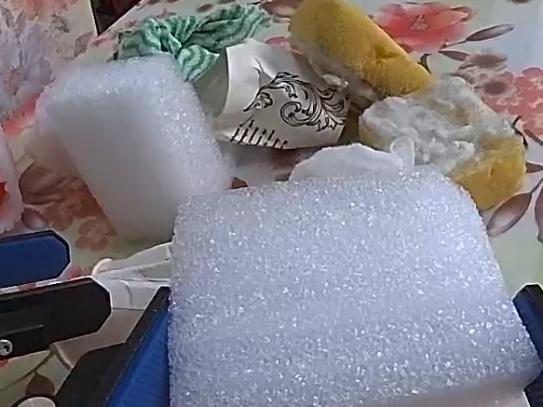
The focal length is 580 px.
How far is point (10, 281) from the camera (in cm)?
18.2
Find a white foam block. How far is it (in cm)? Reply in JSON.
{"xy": [344, 319], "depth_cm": 10.2}
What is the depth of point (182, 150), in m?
0.222
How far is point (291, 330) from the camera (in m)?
0.101
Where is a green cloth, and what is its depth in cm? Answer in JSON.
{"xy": [194, 37], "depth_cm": 24.6}
